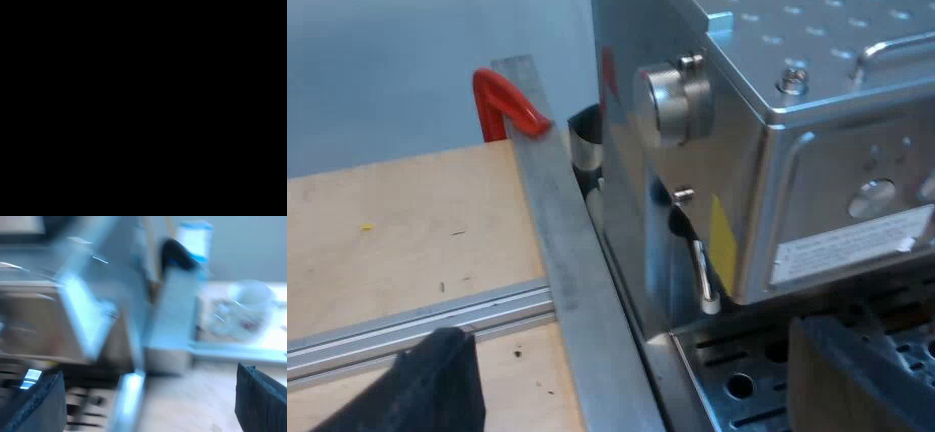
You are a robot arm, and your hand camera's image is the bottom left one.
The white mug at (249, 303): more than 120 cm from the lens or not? nope
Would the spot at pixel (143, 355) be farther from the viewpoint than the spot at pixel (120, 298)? yep
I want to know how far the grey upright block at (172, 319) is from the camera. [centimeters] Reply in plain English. Maybe 50.2 cm.
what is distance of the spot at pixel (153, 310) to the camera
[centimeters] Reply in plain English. Approximately 54.4 cm.
